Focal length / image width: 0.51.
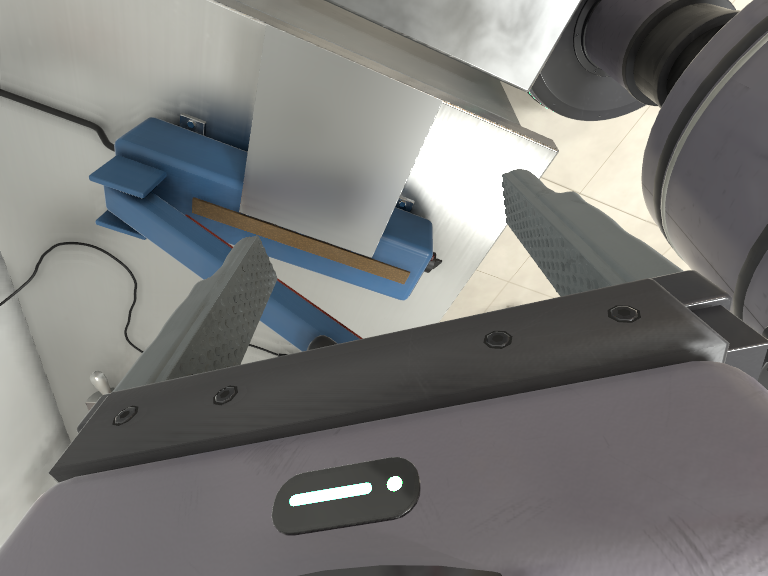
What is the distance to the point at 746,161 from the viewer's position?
12.28 inches

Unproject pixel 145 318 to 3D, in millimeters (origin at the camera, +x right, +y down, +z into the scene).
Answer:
(-380, 49, 638)

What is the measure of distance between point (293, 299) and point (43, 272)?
49.3 cm

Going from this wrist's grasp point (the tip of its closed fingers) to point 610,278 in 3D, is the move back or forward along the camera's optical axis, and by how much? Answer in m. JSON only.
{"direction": "back", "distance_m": 0.091}

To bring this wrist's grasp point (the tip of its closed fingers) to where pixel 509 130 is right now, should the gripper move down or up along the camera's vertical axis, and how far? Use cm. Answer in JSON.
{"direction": "up", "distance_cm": 13.0}

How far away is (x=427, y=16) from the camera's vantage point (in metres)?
0.383

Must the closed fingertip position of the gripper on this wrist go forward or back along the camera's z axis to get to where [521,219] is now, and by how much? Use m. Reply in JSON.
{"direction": "back", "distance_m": 0.028}

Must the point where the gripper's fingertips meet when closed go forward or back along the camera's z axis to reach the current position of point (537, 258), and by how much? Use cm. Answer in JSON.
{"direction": "back", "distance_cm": 3.8}

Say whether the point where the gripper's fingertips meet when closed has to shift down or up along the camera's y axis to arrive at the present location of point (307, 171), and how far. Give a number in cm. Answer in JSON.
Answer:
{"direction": "up", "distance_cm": 7.8}

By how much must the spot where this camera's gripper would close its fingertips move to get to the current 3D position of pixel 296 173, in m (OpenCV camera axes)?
(-0.079, -0.077, 0.180)

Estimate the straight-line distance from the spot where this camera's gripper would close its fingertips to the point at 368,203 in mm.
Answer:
202

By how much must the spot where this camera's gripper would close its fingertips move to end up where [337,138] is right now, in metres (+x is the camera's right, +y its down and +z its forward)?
(-0.039, -0.099, 0.155)

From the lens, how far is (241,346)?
146 millimetres

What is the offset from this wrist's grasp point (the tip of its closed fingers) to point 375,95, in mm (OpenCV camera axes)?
(-6, -124, 130)

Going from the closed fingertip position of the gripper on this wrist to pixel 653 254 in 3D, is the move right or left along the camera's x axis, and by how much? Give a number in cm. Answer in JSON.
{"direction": "right", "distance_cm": 6.5}

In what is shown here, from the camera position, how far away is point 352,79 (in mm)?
307

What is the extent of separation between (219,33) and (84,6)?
0.393 feet

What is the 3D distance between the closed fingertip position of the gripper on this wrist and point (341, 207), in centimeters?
21.0

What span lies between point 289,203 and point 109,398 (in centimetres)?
32.1

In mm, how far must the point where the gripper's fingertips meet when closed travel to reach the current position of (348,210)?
209
